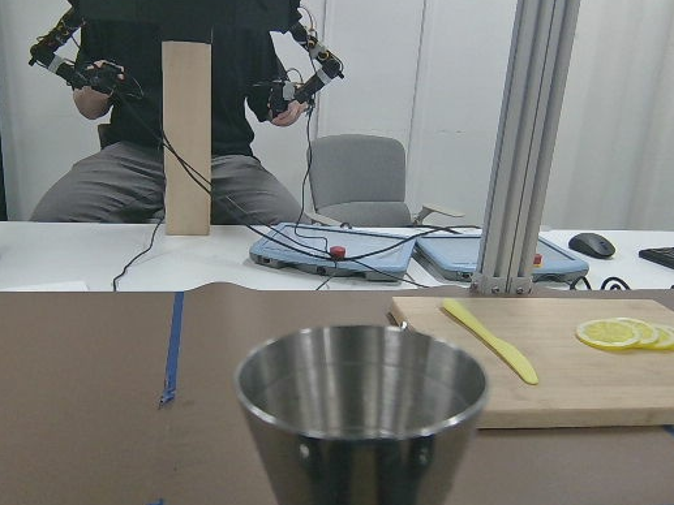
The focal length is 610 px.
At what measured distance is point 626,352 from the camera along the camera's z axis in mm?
598

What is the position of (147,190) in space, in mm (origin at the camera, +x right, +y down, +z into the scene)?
(-473, -155, 1499)

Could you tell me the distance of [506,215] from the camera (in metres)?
0.729

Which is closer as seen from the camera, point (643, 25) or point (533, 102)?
point (533, 102)

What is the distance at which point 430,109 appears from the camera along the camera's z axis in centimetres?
269.5

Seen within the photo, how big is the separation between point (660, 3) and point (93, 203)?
7.674 feet

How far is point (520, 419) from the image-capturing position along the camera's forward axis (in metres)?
0.479

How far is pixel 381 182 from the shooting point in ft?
7.605

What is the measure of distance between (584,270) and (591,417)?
0.743 m

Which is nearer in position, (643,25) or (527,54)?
(527,54)

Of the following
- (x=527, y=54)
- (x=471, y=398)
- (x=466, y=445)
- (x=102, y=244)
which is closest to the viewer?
(x=466, y=445)

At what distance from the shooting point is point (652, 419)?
1.643 feet

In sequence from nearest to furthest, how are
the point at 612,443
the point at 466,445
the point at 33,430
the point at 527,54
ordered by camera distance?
the point at 466,445, the point at 33,430, the point at 612,443, the point at 527,54

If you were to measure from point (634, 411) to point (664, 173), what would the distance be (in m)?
2.344

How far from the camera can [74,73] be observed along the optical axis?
1.328 metres

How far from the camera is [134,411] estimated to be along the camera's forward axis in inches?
18.28

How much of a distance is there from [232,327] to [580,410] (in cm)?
33.4

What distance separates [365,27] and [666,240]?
150.1 centimetres

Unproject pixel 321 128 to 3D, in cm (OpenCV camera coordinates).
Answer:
(-6.8, -53.6, 261.2)

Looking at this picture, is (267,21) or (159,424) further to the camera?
(267,21)

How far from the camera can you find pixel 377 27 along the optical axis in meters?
2.531

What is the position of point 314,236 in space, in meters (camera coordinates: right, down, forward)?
(-0.046, -0.034, 1.247)

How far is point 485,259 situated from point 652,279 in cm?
66.8
